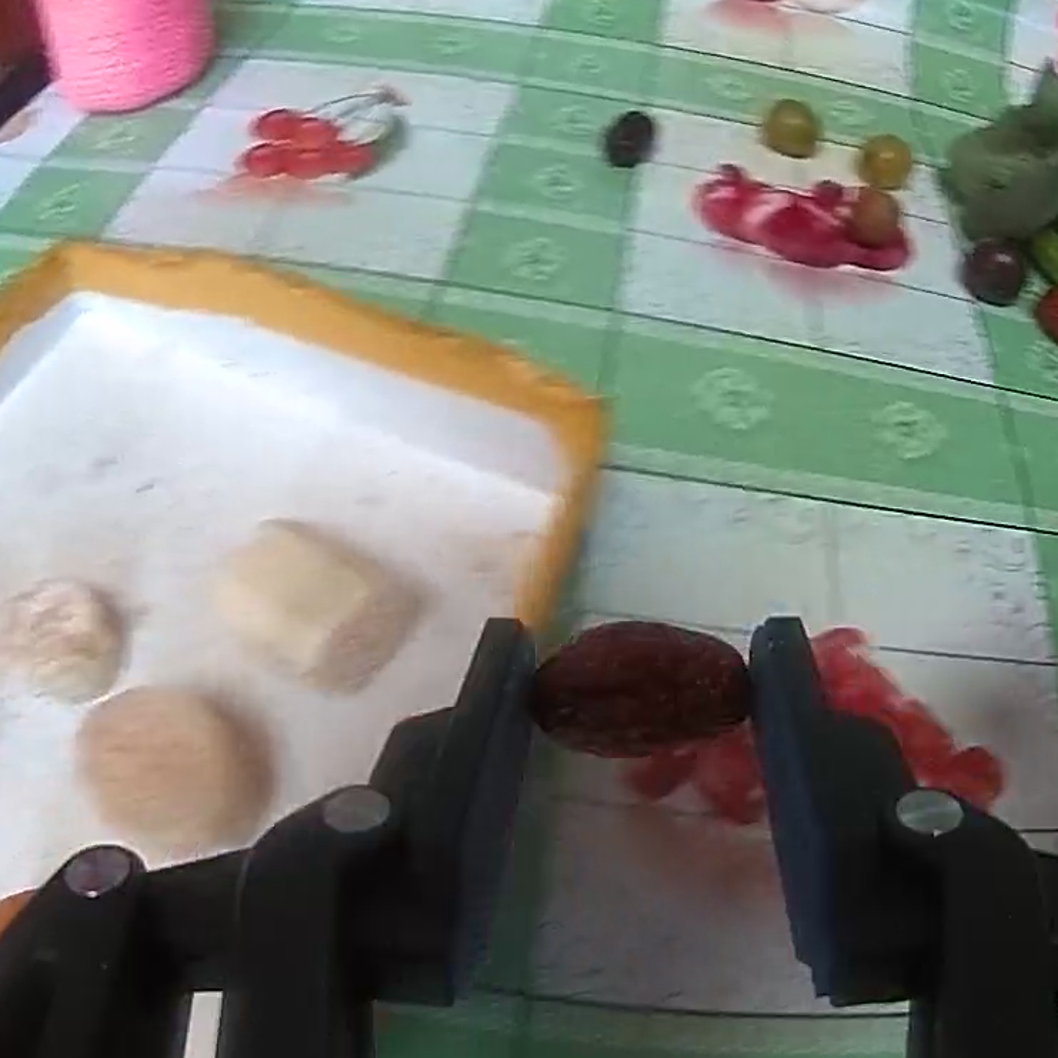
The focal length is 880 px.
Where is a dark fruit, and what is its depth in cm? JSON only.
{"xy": [631, 686], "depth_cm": 11.4}
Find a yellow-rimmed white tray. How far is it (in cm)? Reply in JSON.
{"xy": [132, 409], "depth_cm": 22.6}
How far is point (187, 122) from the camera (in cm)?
32.5
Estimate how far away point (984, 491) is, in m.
0.257
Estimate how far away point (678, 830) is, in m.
0.180
